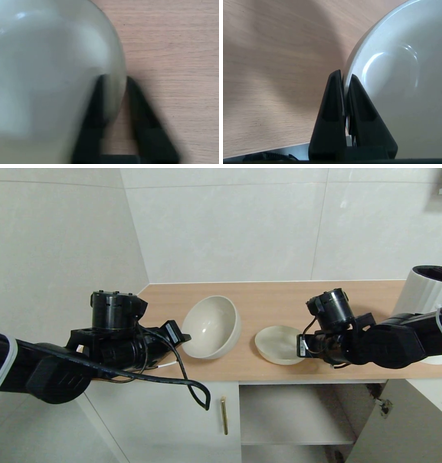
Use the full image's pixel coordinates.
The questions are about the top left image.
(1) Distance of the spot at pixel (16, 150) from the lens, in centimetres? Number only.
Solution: 13.6
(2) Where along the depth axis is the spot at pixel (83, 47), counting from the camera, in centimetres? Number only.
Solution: 14.5
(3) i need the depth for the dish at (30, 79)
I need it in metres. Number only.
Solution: 0.143
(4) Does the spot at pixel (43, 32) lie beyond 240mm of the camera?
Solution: no
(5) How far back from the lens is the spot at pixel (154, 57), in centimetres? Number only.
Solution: 15.4
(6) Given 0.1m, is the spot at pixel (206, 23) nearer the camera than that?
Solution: no
